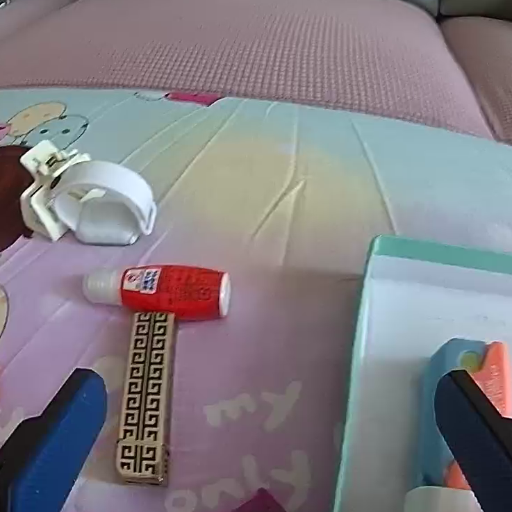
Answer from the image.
Where is the red glue bottle located with respect to the camera? Answer as x, y, z in centimetres, with axes x right, y up, z backward. (-3.4, -1.7, -19.8)
